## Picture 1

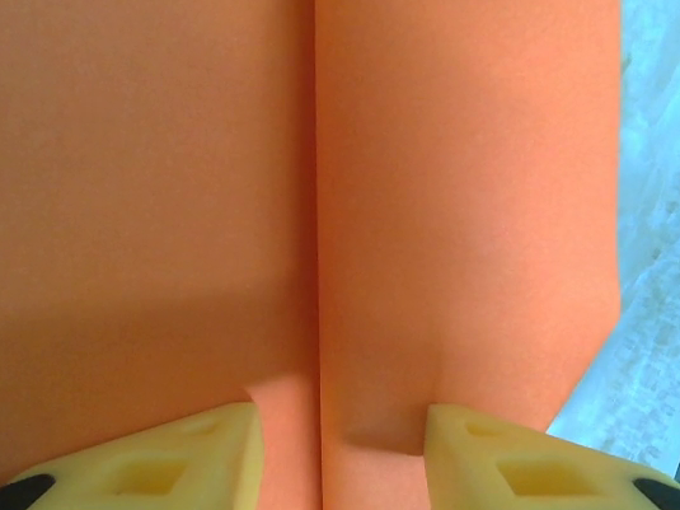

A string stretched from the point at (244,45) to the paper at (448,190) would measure 1.7 in.
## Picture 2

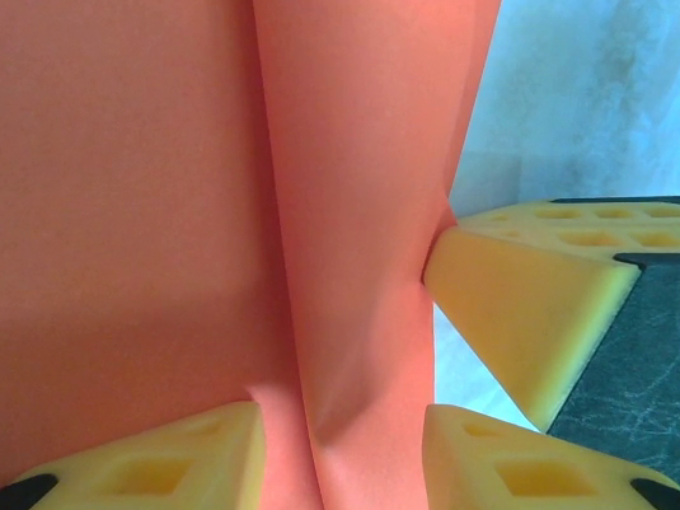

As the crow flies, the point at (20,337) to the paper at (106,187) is 0.9 in.
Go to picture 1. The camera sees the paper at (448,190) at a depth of 3.5 in.
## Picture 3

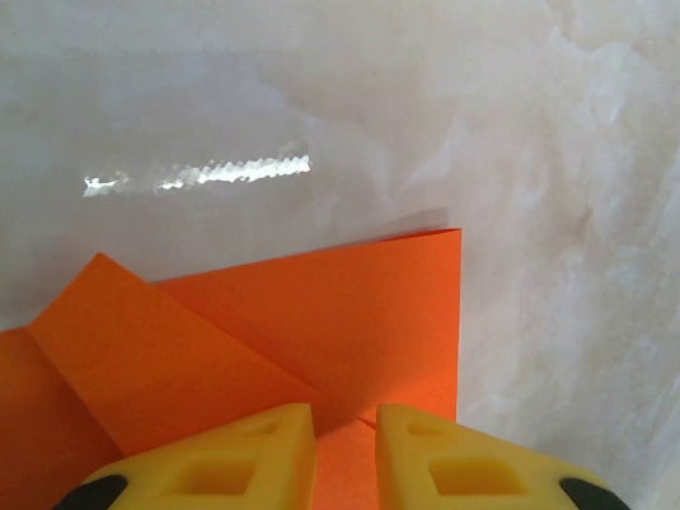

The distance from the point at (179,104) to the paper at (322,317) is 1.7 in.
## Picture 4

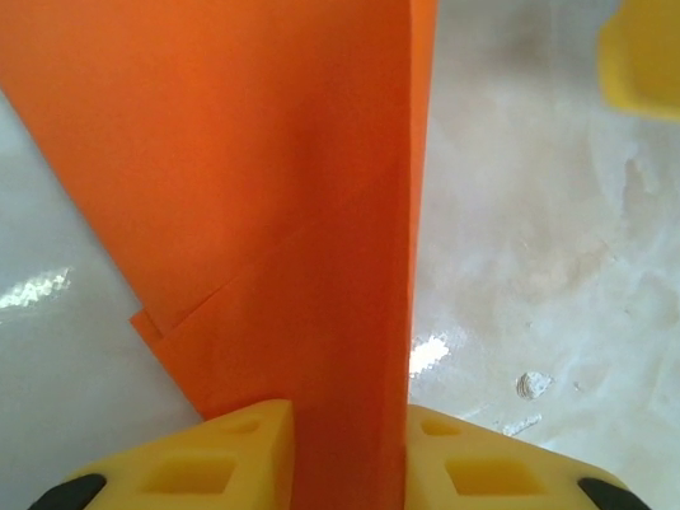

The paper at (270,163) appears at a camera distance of 3.5 in.
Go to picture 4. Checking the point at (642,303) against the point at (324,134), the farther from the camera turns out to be the point at (642,303).
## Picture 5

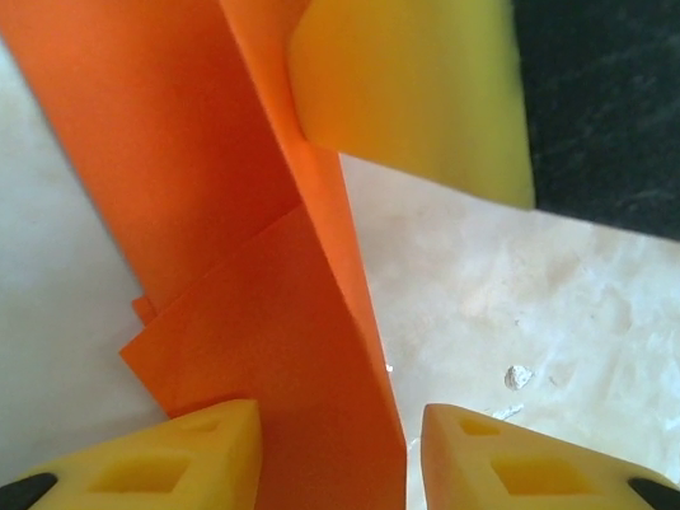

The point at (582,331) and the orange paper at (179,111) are 4.8 in apart.
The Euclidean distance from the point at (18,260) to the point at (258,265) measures 1.5 in.
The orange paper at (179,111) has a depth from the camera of 3.3 in.
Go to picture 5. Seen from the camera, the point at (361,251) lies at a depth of 4.2 in.
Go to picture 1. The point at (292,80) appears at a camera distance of 3.1 in.
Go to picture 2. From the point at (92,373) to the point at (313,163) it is 1.8 in.
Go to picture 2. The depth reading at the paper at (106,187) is 2.5 in.
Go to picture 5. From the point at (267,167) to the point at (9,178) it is 1.6 in.
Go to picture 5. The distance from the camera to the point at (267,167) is 3.5 in.
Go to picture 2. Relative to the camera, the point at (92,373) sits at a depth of 2.8 in.
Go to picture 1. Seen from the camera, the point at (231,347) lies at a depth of 3.3 in.
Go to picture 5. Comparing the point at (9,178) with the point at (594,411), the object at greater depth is the point at (594,411).
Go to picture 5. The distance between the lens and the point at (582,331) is 5.6 in.
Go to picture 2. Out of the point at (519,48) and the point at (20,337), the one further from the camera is the point at (519,48).
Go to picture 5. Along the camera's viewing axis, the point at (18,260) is 3.1 in out.
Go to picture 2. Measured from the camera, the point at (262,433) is 3.6 in away.
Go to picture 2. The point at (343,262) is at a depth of 3.5 in.
